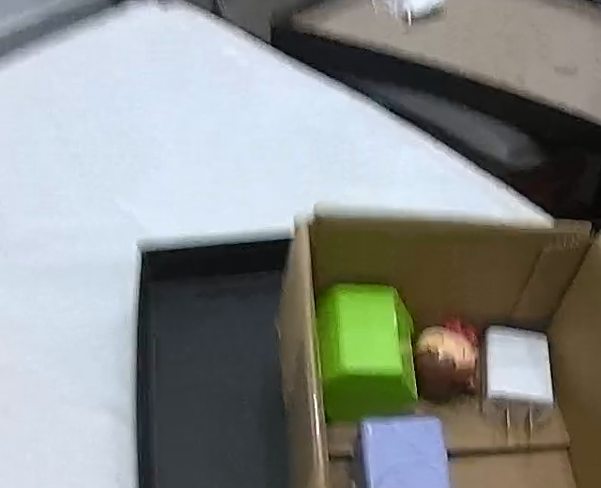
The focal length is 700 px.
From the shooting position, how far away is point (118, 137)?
55.4 centimetres

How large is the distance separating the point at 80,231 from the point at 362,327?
232 mm

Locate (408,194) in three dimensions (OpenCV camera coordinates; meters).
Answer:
(0.079, -0.038, 0.516)

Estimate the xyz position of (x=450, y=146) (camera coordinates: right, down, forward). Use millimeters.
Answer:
(136, -93, 635)

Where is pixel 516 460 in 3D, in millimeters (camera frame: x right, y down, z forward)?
(115, 113, 347)

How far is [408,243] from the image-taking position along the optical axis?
1.139 ft

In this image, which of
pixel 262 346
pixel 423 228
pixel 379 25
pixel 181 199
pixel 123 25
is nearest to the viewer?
pixel 423 228

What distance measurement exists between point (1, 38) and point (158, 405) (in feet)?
4.811

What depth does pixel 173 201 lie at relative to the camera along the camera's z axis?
499 millimetres

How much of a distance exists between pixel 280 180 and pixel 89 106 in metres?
0.195

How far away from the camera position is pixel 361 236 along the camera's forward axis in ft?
1.126

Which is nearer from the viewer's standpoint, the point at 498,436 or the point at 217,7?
the point at 498,436

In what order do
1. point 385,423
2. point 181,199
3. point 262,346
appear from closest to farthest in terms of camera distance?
1. point 385,423
2. point 262,346
3. point 181,199

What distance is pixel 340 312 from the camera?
34.8 cm

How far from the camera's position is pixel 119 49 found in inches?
25.91

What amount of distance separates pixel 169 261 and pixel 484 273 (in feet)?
0.610

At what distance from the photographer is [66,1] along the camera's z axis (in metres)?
1.630

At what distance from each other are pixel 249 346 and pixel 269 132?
222mm

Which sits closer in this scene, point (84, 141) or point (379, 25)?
point (84, 141)

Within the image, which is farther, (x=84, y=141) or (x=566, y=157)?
(x=566, y=157)

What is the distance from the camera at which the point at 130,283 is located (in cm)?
43.9

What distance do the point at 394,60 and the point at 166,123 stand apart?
9.03 inches

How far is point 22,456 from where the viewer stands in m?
0.345
